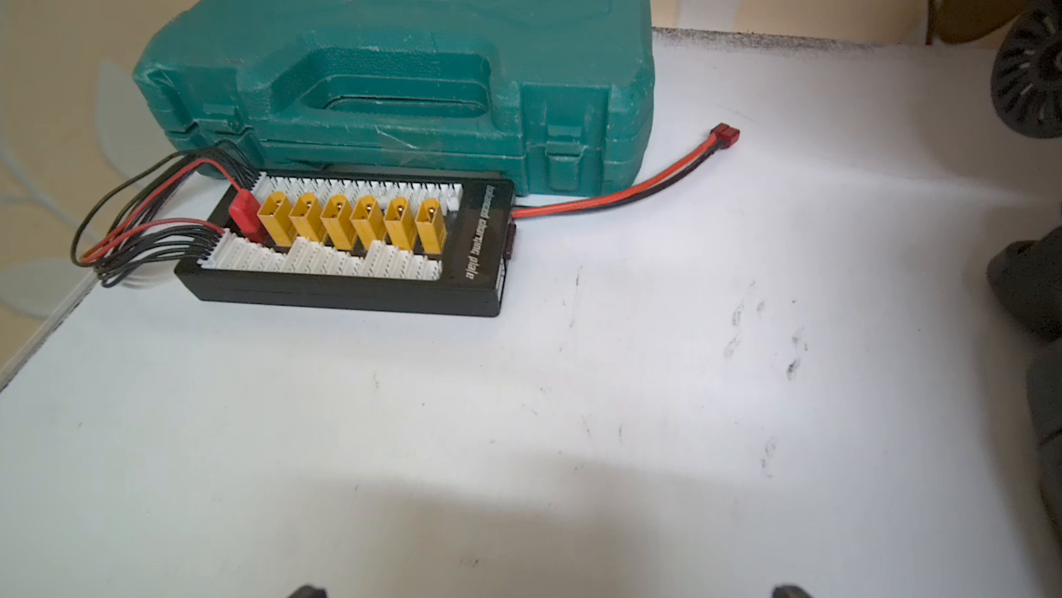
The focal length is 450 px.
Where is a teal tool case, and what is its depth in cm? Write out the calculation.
Pixel: (425, 63)
Edges: (134, 75), (653, 75)
Apparent span = 653 - 134 = 519 px
Physical span ~ 23.6 cm
Distance = focal length * physical span / apparent span = 450 * 23.6 / 519 = 20.5 cm
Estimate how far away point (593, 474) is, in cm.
16.0
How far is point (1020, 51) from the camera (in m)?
0.175
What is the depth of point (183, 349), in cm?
19.1
